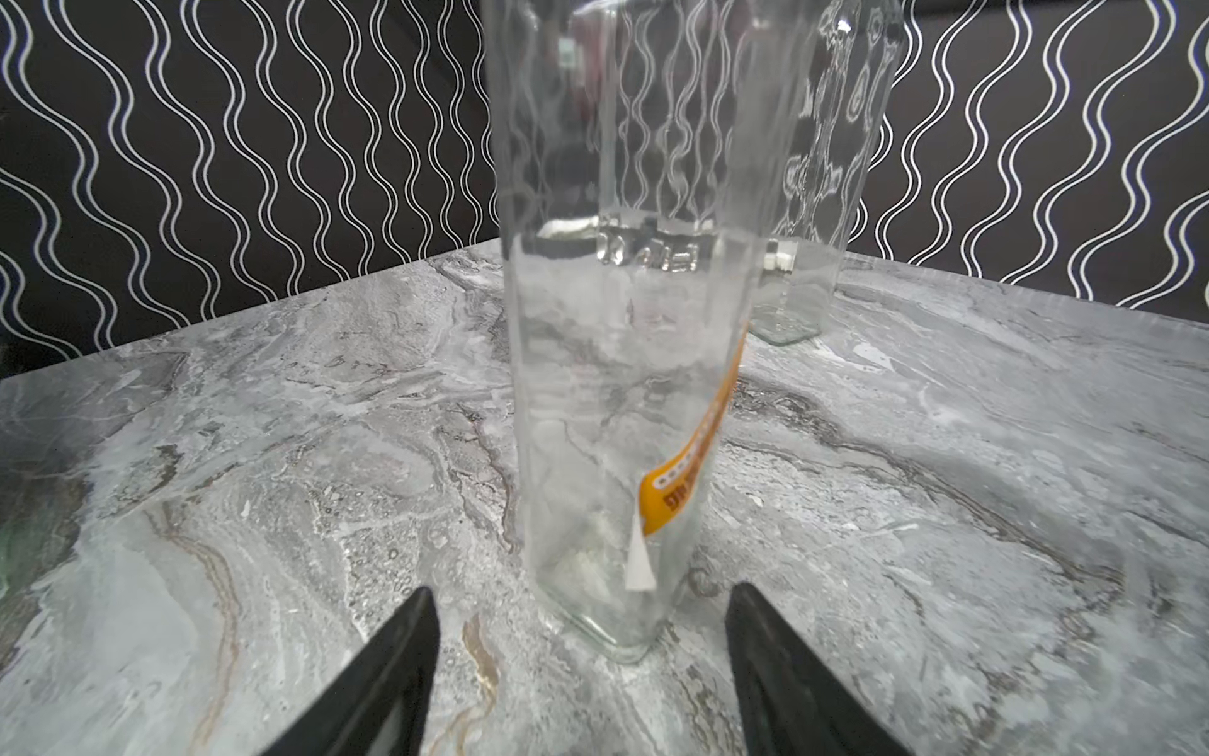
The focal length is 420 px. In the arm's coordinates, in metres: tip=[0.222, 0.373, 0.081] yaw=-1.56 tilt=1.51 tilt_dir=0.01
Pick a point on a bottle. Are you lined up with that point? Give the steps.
Bottle: at (862, 35)
Going straight down, the gripper lands: below the image
Gap right in the image ~ 0.159 m
Gap up in the image ~ 0.236 m
Image right, in the arm's axes = (cos(yaw), sin(yaw)) = (cos(-1.56), sin(-1.56)) = (0.011, -1.000)
Image up, in the arm's axes = (-sin(yaw), cos(yaw)) = (1.000, 0.011)
Move = gap right * image right + gap up * image up = 0.159 * (0.011, -1.000) + 0.236 * (1.000, 0.011) = (0.238, -0.156) m
New position = tip + move = (0.222, 0.373) + (0.238, -0.156) = (0.460, 0.217) m
Distance to move = sqrt(0.238**2 + (-0.156)**2) = 0.285 m
Lined up (within 0.02 m)? 0.285 >= 0.02, so no
